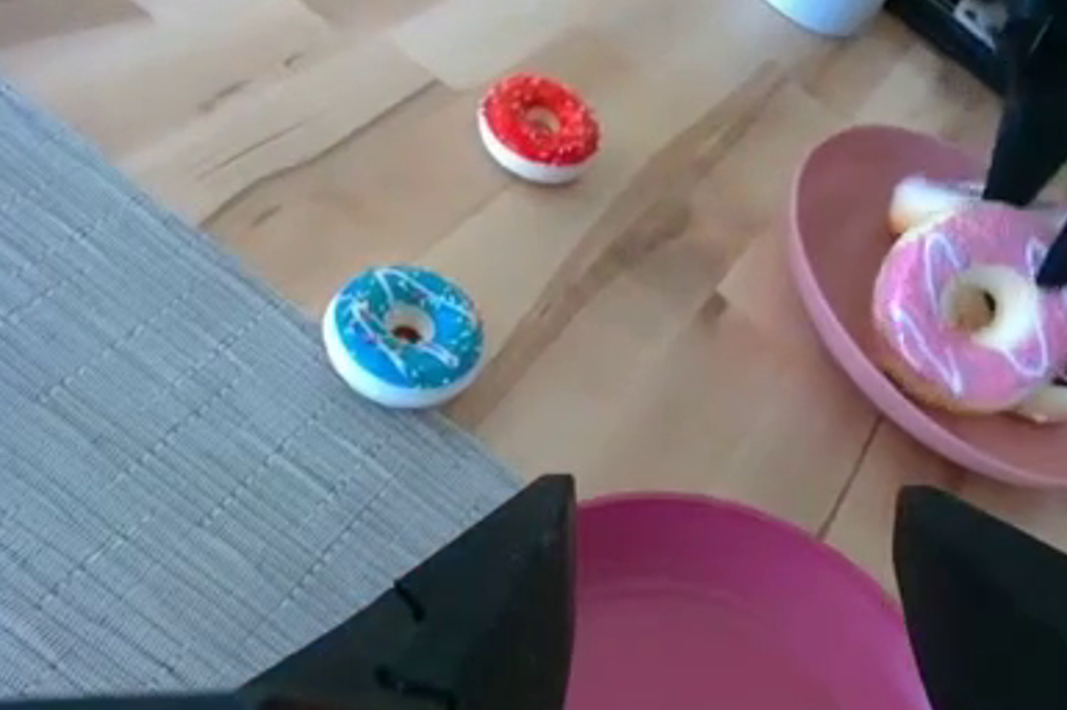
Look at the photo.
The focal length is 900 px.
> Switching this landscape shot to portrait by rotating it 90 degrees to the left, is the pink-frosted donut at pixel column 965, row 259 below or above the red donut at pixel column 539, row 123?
above
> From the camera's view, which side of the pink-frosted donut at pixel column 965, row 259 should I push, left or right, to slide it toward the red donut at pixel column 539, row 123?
right
